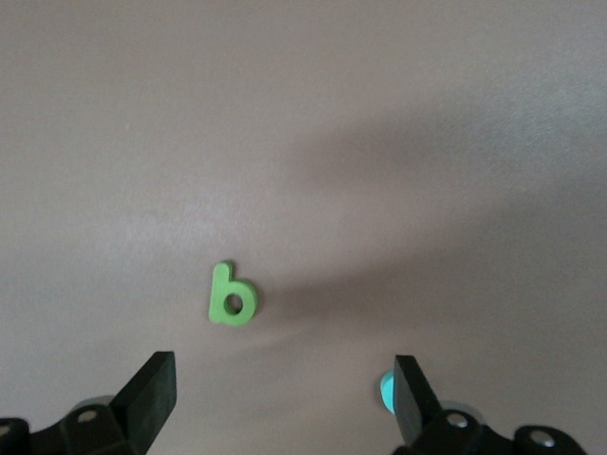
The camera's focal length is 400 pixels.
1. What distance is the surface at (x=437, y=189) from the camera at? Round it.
21 cm.
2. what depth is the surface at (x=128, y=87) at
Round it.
Around 21 cm.
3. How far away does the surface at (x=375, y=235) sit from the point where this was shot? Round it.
21 cm or so.
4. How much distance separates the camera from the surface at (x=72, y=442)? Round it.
Approximately 10 cm.
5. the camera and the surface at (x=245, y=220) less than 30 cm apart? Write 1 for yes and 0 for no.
1
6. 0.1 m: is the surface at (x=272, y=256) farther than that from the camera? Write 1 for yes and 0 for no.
1
